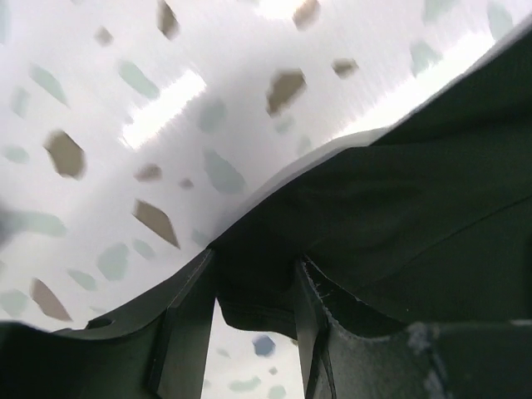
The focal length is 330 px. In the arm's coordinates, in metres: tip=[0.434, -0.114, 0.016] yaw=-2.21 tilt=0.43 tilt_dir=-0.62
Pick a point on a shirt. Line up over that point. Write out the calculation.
Shirt: pixel (399, 216)
Spot straight below the gripper: (253, 255)
Offset right in the image: about 0.063 m
Offset up in the image: about 0.021 m
Image right, in the arm's axes = (cos(yaw), sin(yaw)) = (cos(-2.21), sin(-2.21)) = (-0.597, -0.803)
Image up, in the arm's axes = (-sin(yaw), cos(yaw)) = (0.803, -0.597)
Move = offset right * image right + offset up * image up = 0.063 * (-0.597, -0.803) + 0.021 * (0.803, -0.597) = (-0.021, -0.063) m
Target = tip + move = (0.434, -0.114) + (-0.021, -0.063) = (0.413, -0.177) m
Length of the move = sqrt((-0.021)^2 + (-0.063)^2) = 0.066 m
Lined up before moving (within 0.02 m)? 0.066 >= 0.02, so no
